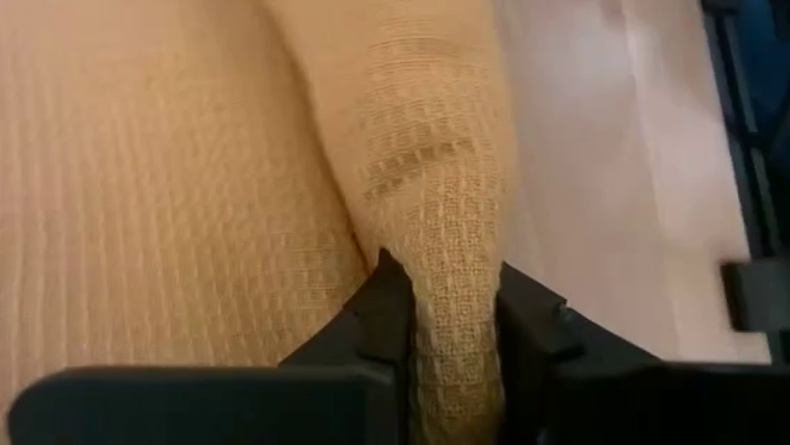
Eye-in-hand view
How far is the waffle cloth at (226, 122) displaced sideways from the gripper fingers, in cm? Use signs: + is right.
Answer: -5.5
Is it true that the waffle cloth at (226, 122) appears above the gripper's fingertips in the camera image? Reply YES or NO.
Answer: YES
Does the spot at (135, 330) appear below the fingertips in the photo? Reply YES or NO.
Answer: YES
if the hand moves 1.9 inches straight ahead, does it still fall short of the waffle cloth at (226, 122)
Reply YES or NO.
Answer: NO
